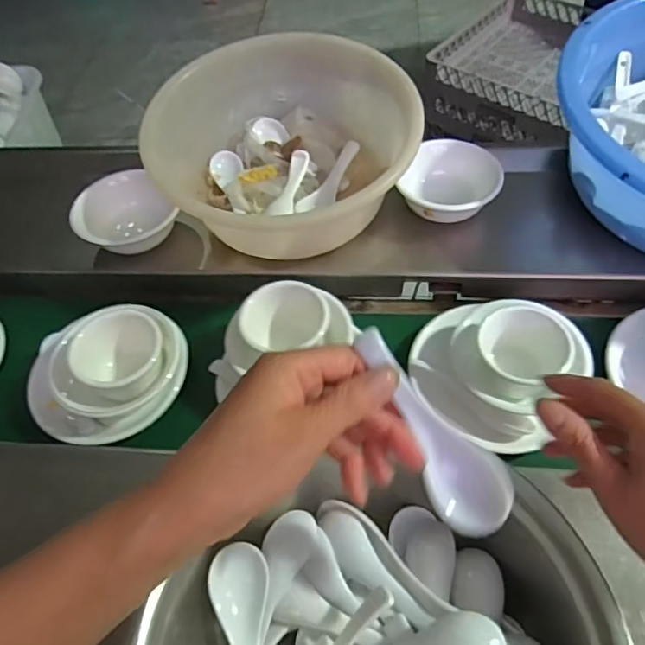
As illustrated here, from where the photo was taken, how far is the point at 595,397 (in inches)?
12.39

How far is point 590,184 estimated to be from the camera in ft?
1.747

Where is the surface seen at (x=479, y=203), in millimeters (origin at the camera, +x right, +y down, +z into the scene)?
(156, -118, 535)

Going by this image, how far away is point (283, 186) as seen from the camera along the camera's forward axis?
59.2 centimetres

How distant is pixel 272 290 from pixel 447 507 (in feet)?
0.873

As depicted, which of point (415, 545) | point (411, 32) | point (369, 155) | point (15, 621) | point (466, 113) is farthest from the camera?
point (411, 32)

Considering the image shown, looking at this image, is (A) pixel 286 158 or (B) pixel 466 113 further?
(B) pixel 466 113

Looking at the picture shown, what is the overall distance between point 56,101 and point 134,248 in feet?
7.299

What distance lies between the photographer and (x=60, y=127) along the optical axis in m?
2.318

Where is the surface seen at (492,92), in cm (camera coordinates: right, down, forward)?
(43.8, -59.1, 138.8)

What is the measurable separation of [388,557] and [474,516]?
97 mm

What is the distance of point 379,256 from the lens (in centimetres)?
57.1

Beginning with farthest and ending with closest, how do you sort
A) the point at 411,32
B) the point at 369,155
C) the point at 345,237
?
the point at 411,32
the point at 369,155
the point at 345,237

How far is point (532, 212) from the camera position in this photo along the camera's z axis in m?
0.666

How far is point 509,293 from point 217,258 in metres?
0.308

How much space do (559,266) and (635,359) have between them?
157 millimetres

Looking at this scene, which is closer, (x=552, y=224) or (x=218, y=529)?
(x=218, y=529)

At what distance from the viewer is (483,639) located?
298mm

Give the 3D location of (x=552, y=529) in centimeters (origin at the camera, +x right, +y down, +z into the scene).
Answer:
(13.0, 11.8, 30.6)

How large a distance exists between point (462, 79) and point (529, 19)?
16.75 inches

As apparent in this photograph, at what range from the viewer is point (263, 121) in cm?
62.5

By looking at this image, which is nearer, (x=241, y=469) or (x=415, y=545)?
(x=241, y=469)

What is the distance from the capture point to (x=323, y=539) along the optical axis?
13.89 inches
